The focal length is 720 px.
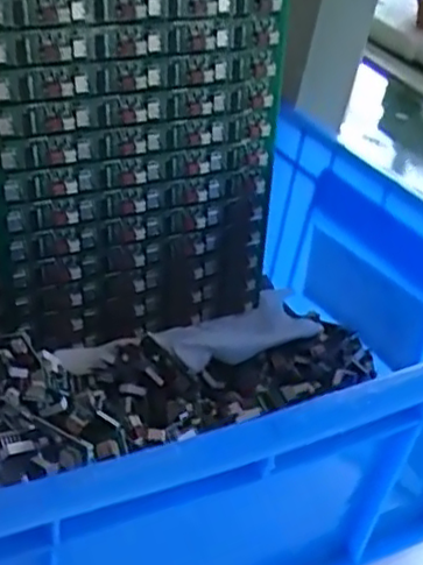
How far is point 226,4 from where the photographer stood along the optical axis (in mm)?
361

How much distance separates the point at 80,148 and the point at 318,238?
0.557 ft

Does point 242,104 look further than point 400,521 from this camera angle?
Yes

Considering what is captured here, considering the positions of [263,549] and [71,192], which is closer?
[263,549]

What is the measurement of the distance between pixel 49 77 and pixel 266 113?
125mm

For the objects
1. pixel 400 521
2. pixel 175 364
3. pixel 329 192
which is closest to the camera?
pixel 400 521

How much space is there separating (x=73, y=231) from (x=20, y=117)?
0.215 feet

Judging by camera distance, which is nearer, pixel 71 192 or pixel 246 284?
pixel 71 192

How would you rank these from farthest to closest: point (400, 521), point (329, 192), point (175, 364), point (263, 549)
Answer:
1. point (329, 192)
2. point (175, 364)
3. point (400, 521)
4. point (263, 549)

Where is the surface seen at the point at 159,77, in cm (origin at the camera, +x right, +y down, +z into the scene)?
(-2.6, -10.0, 35.8)

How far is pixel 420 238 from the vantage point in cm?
37.5

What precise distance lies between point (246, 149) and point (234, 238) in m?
0.05

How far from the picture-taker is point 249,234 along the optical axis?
1.400 feet

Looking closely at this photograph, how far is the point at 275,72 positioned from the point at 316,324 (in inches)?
5.46

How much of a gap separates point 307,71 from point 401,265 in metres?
0.14

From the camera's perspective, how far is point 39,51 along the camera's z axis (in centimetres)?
32.1

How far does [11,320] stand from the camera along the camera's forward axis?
1.245 ft

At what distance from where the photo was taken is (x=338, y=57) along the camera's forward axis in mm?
458

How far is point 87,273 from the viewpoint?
1.256 ft

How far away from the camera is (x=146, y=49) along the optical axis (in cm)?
34.8

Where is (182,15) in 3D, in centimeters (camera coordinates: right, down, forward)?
(-1.4, -12.6, 34.9)

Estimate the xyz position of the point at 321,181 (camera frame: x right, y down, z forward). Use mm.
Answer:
(64, -59, 437)

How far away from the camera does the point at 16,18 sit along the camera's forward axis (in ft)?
1.00
